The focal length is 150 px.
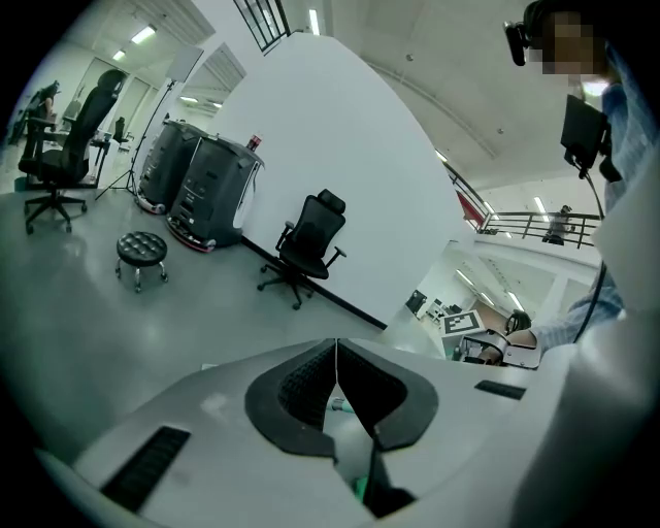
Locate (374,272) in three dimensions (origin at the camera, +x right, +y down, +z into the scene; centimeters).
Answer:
(55.0, 12.4, 198.8)

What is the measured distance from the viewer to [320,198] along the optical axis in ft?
5.48

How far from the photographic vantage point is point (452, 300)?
6.03m

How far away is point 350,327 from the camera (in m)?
1.77

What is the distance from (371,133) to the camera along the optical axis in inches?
60.18

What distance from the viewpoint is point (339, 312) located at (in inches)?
76.19

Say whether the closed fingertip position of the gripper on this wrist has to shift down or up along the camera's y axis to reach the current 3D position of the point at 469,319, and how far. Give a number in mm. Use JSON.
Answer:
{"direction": "down", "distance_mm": 34}

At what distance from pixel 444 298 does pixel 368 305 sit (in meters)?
6.04

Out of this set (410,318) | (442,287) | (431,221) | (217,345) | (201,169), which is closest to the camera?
(217,345)

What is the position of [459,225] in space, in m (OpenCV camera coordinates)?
(1.795, -0.540, 1.820)

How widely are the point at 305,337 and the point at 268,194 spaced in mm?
1643

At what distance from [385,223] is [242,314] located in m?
1.76

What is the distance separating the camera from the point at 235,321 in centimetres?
93.9

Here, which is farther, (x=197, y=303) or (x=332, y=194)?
(x=332, y=194)

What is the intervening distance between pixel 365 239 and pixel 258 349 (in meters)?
1.58

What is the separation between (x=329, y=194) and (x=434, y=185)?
1383mm

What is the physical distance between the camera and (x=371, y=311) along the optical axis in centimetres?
211.9

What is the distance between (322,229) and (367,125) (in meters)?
1.42

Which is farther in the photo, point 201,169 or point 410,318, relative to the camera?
point 410,318

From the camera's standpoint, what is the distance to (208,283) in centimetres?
104.6

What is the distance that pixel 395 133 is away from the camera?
152.2 centimetres

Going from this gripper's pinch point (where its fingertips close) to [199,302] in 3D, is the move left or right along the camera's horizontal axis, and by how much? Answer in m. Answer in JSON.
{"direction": "left", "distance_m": 0.910}

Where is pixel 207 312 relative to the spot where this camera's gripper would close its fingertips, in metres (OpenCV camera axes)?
(-0.828, 0.274, 0.728)

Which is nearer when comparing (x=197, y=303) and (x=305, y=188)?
(x=197, y=303)

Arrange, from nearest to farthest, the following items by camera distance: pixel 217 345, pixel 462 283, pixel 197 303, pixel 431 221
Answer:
pixel 217 345, pixel 197 303, pixel 431 221, pixel 462 283

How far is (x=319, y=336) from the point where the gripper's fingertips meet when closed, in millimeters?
1370

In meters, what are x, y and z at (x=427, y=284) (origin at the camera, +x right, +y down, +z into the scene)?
(3.263, 0.718, 4.865)
